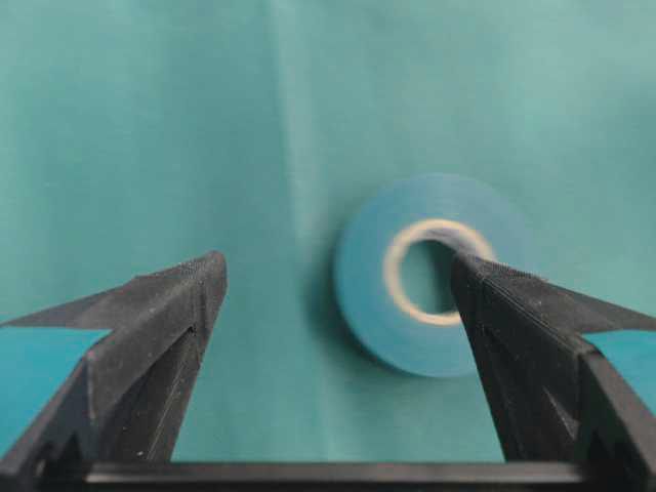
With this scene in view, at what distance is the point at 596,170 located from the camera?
0.256m

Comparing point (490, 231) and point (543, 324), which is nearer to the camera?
point (543, 324)

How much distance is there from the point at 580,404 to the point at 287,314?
15.3 centimetres

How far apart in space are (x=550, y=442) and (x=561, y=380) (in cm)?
3.0

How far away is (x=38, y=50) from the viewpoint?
25.6 centimetres

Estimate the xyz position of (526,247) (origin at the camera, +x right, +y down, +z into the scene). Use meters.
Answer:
(0.074, 0.002, 0.232)

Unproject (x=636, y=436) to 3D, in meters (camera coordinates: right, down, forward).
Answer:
(0.040, 0.024, 0.082)

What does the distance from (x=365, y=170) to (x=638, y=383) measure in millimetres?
172

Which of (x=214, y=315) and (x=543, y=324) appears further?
(x=214, y=315)

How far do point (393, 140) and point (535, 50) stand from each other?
0.241 feet

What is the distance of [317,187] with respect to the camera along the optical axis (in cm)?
24.8

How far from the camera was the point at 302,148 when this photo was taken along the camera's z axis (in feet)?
0.825

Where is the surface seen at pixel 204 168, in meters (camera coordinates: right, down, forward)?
(-0.043, -0.028, 0.247)

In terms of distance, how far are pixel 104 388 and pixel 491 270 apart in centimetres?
8.2

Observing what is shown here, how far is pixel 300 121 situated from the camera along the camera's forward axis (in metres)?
0.254

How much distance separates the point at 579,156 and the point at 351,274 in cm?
10.8

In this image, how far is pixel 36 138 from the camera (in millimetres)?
246

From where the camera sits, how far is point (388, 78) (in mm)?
261

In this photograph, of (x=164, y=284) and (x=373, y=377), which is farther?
(x=373, y=377)

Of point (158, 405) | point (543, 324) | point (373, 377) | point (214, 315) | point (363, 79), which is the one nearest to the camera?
point (543, 324)

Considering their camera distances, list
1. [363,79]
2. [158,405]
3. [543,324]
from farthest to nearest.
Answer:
[363,79] → [158,405] → [543,324]

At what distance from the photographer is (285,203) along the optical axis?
0.245m

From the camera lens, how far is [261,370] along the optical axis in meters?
0.229
